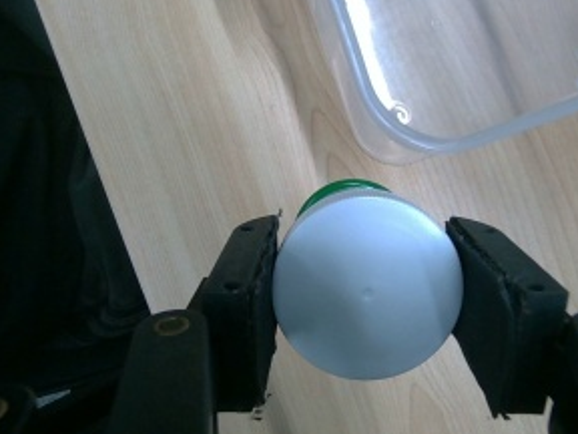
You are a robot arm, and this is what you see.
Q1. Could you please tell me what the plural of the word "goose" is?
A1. It is "geese".

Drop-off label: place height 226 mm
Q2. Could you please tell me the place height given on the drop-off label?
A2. The place height is 226 mm.

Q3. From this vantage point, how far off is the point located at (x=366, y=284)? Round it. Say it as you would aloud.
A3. eight centimetres

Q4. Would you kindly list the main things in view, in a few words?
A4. Gripper, lidded container, clear plastic box, table, dark fabric

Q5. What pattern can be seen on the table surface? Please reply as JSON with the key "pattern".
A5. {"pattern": "wood grain"}

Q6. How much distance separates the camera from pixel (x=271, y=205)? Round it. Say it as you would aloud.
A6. twenty-six centimetres

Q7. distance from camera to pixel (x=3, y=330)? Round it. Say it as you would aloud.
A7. thirty-two centimetres

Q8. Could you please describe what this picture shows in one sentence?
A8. A black gripper holds a round container with a silvery-grey lid above a light wooden surface, with a clear plastic box nearby and dark fabric at the left.

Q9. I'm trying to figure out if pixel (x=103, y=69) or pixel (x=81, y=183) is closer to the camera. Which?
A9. pixel (x=103, y=69)

